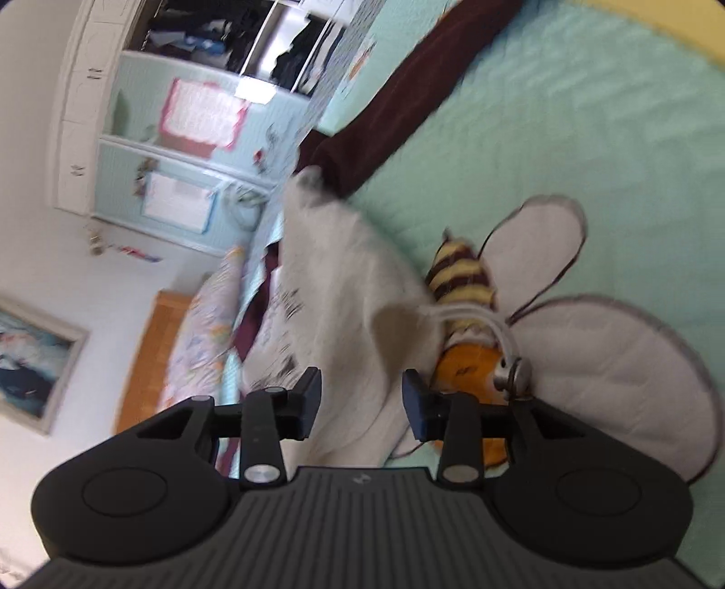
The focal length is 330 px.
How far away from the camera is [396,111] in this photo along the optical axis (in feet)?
0.846

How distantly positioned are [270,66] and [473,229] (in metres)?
2.644

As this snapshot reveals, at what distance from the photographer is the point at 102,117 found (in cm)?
179.1

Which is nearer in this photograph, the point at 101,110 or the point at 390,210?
the point at 390,210

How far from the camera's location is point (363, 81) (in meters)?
0.480

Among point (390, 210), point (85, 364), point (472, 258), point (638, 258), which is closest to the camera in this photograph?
point (638, 258)

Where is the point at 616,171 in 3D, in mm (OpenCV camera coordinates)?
(89, -44, 88)

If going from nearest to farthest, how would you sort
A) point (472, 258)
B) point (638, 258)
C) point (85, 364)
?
1. point (638, 258)
2. point (472, 258)
3. point (85, 364)

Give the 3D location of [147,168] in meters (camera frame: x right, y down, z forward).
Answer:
(-1.729, -1.020, 2.174)

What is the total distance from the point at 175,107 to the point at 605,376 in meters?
2.735

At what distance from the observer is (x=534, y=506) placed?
0.044 m

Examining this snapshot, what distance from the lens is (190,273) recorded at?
250.4 centimetres

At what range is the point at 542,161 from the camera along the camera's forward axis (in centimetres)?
12.3

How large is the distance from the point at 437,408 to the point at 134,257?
9.508 ft

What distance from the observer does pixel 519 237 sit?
0.129m

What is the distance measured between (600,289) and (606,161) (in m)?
0.048

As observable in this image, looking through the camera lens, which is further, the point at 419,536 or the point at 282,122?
the point at 282,122

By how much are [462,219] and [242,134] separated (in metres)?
2.487

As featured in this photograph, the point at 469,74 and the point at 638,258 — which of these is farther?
the point at 469,74

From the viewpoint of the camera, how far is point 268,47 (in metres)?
1.952

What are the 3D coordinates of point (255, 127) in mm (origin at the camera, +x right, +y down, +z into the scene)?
(-776, -1215, 2159)

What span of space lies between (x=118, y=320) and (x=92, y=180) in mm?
1365

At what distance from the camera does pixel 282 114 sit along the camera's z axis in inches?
83.82
